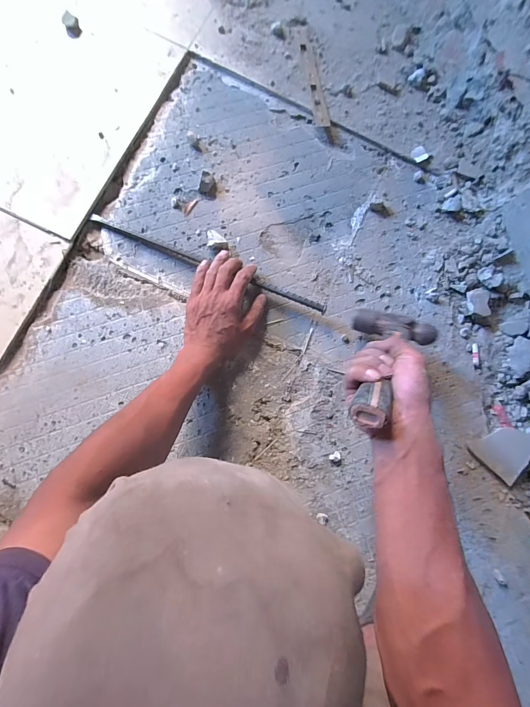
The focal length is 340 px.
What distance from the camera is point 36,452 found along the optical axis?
1.584ft

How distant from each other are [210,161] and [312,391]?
414mm

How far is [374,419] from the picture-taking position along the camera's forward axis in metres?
0.315

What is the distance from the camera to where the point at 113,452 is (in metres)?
0.306

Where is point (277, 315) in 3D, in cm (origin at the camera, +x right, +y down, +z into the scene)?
(2.0, -6.1, 54.4)

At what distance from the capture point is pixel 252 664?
0.090 metres

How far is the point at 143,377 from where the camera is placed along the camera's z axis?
0.511m

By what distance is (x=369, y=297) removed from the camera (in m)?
0.562

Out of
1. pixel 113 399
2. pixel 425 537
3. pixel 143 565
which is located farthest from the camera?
pixel 113 399

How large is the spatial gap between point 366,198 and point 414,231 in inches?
3.93

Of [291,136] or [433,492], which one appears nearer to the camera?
[433,492]

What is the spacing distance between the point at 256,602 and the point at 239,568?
0.036 feet

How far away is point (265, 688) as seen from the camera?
0.088 meters

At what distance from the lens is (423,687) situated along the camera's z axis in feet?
0.832

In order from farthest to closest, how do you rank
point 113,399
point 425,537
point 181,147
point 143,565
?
point 181,147 > point 113,399 > point 425,537 > point 143,565

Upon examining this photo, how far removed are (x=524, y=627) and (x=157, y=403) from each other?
638 mm

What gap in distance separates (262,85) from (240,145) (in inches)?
4.69

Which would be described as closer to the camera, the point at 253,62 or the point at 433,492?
the point at 433,492

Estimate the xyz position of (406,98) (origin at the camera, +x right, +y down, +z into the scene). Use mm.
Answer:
(253, -455, 607)

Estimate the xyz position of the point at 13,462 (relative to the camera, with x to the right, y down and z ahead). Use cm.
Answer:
(-35.3, 15.2, 47.6)

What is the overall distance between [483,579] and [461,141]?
722 millimetres

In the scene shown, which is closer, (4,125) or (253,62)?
(4,125)

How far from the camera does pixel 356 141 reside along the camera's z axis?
0.598 m
